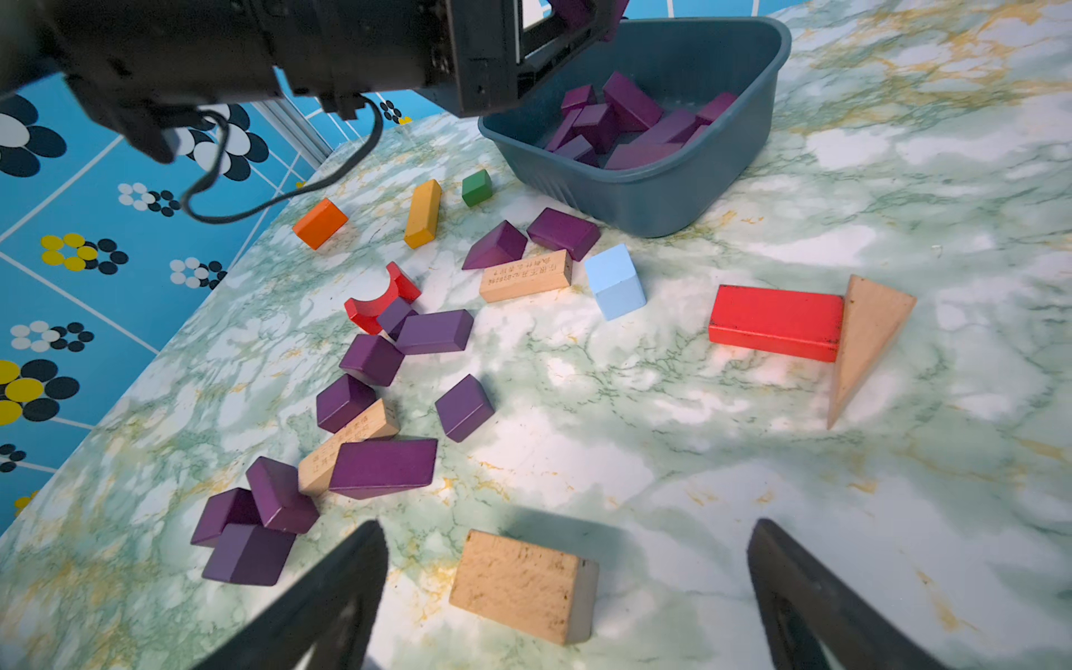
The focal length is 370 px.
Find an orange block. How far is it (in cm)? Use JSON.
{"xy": [325, 217], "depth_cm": 48.1}
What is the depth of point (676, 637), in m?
0.156
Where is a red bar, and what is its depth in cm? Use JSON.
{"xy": [768, 319], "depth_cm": 19.8}
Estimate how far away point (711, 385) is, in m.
0.206
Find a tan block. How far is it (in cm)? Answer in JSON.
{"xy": [526, 584], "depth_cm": 16.0}
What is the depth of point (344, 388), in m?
0.275
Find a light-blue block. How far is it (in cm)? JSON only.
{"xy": [616, 287], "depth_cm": 23.3}
